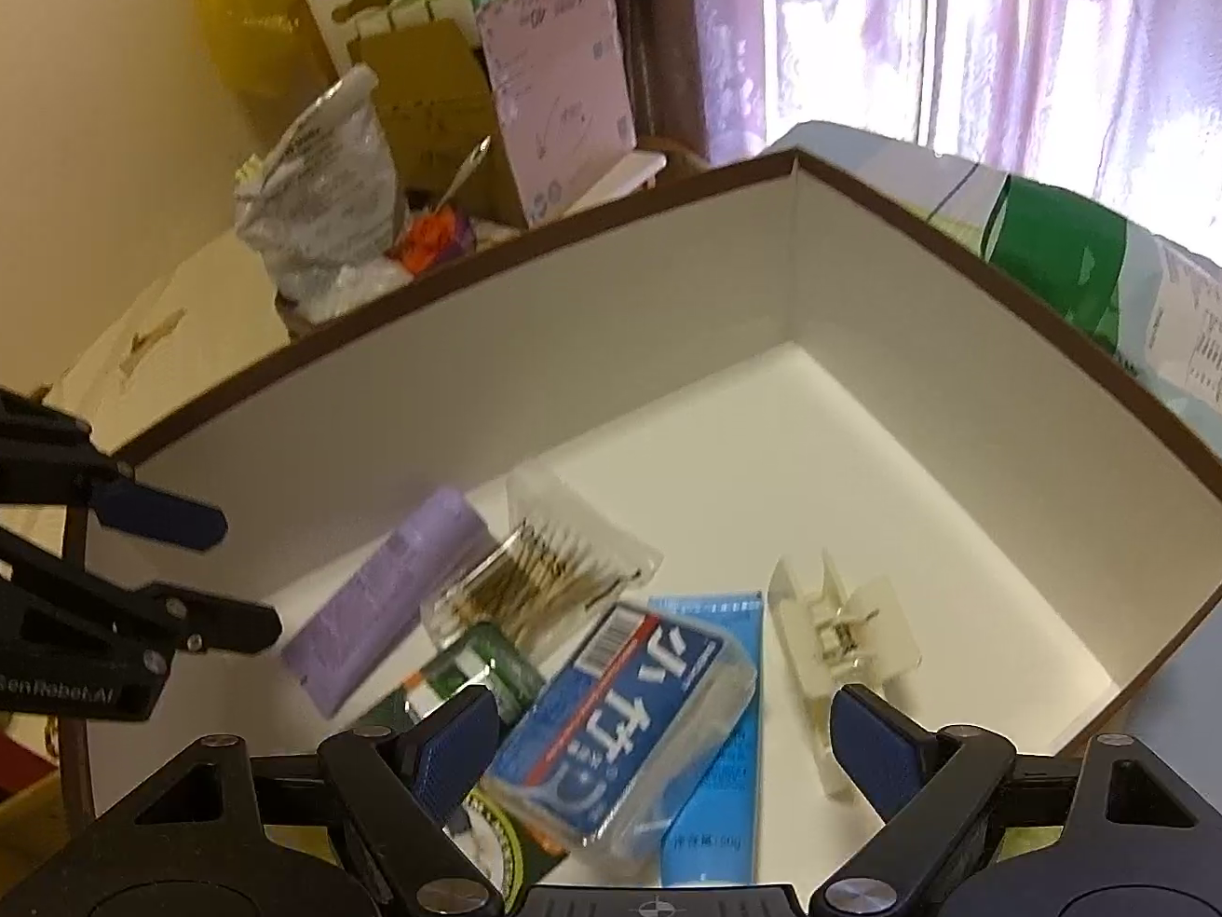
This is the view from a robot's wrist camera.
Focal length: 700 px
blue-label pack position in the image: (x=631, y=742)
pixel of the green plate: green plate not found
